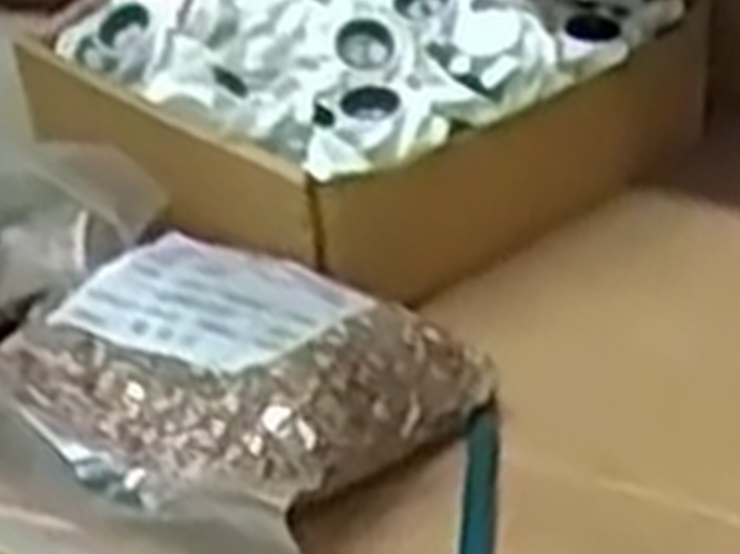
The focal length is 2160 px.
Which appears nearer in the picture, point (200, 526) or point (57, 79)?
point (200, 526)

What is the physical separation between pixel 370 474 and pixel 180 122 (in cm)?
16.2

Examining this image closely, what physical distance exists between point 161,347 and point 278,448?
69mm

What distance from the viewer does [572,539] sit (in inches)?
25.65

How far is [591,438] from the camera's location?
702 mm

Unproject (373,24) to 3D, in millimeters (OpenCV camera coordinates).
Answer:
(1, -93, 797)

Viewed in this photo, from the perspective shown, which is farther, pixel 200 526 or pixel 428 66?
pixel 428 66

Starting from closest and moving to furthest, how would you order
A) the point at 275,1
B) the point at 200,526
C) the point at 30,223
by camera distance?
the point at 200,526
the point at 30,223
the point at 275,1

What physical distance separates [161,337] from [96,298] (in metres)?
0.036

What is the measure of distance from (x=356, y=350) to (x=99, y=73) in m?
0.197

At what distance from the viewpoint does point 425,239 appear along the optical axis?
0.769m

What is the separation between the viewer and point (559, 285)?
0.799m

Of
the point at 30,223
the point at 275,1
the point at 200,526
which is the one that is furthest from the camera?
the point at 275,1

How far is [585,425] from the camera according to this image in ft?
2.325

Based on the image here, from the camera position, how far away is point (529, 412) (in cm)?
71.6

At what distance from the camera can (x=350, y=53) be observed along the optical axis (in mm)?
788

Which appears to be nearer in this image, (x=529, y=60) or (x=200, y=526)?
(x=200, y=526)

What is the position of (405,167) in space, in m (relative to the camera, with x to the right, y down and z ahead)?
(0.013, -0.038, 0.754)

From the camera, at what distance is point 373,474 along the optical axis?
0.672 meters

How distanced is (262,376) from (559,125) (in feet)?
0.595

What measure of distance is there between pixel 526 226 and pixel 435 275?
0.049m

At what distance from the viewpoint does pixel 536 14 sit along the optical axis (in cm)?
79.5

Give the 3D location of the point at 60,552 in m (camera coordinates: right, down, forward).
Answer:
(-0.093, 0.083, 0.658)
